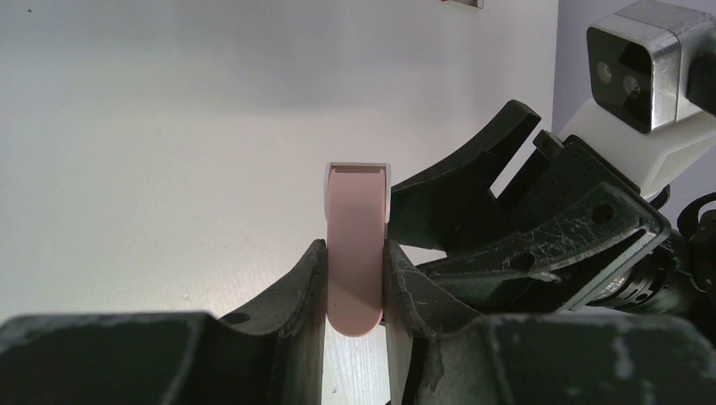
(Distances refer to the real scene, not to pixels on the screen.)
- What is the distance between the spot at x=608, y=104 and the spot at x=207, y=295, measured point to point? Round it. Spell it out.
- twenty-seven centimetres
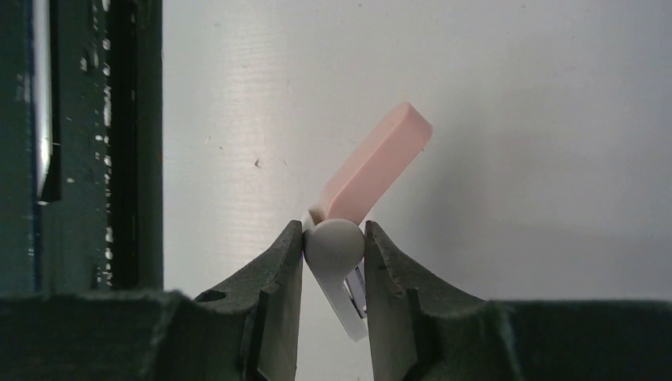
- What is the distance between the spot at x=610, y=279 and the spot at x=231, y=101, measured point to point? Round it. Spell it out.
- twenty-five centimetres
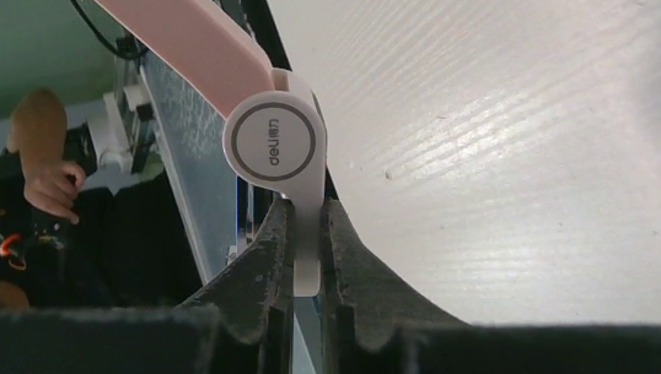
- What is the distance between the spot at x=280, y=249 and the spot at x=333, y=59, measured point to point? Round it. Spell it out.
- twenty-two centimetres
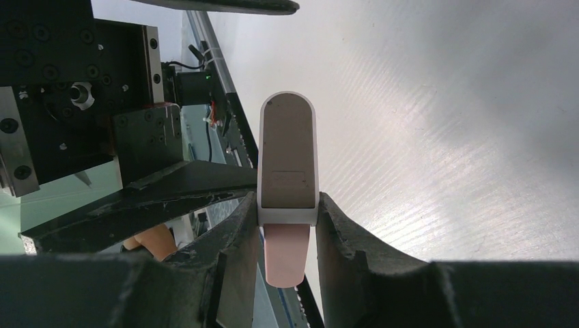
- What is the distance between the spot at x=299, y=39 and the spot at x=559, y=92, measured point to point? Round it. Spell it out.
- twenty-one centimetres
